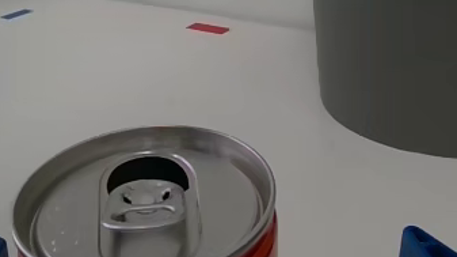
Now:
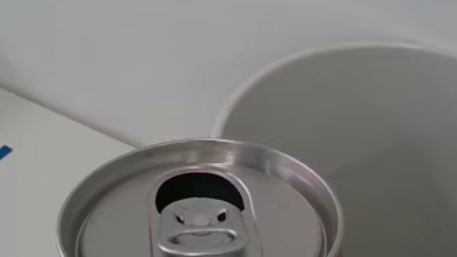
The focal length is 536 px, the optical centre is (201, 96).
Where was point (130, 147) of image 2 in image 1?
[160, 8]
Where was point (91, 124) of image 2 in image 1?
out of view
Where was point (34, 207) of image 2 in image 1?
[54, 37]
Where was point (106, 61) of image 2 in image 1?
out of view
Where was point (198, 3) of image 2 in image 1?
out of view
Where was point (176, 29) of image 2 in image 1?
out of view
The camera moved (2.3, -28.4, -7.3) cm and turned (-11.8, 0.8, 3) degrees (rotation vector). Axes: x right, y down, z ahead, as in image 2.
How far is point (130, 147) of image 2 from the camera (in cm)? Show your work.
Match in image 1: (160, 8)
Lens distortion: small
Corrected for the turn = (160, 8) rotated by (11.8, -0.8, -3) degrees = (142, -109)
Disparity in y = -109 - 147 = -256 px
Pixels from centre = -109 - 96 = -205 px
Depth = (focal length * move down - pixels from centre * move ahead) / disparity = (536 * (-28.4) - (-205) * (-7.3)) / (-256) = (-15222.4 - 1496.5) / (-256) = -16718.9 / (-256) = 65.3 cm
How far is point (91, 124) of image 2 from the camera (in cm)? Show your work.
Match in image 1: out of view, so can't triangulate
Estimated depth ≈ 69.5 cm
